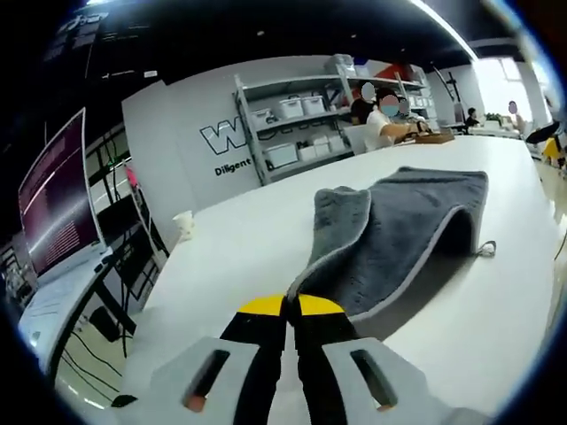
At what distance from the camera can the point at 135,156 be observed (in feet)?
6.100

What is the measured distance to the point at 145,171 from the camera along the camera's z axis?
1971mm

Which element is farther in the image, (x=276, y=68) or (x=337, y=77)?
(x=276, y=68)

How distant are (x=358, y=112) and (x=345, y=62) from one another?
44.19 inches

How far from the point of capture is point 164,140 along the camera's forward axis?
2033 millimetres

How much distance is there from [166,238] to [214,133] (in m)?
1.658

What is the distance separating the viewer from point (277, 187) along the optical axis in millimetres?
954

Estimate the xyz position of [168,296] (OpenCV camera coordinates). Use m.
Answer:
(-0.225, 0.160, 0.278)

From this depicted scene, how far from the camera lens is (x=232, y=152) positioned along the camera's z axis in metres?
2.535

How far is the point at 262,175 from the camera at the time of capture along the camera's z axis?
2.583 meters

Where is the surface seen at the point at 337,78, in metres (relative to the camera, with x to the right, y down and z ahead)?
(0.748, -1.972, 2.175)

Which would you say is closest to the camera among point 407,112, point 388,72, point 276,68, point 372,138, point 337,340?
point 337,340

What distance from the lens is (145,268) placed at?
1.759 metres

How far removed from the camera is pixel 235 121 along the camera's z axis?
2.445 meters

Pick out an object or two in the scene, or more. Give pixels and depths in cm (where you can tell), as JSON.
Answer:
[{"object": "white table", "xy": [221, 257], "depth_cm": 37.8}, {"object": "grey towel", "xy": [403, 226]}]

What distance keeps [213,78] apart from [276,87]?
3.454 ft

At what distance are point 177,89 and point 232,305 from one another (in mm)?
3040

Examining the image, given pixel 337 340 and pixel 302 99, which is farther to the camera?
pixel 302 99
